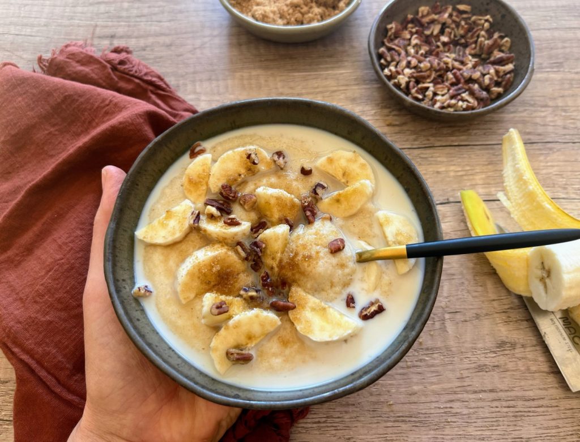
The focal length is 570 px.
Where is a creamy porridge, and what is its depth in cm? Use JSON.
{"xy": [281, 247], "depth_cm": 27.9}
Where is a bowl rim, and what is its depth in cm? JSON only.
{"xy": [250, 391], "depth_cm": 26.6}
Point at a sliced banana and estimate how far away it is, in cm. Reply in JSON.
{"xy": [212, 273], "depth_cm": 27.8}
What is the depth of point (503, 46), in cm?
39.3
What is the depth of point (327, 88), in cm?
39.7
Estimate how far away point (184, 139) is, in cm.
30.9
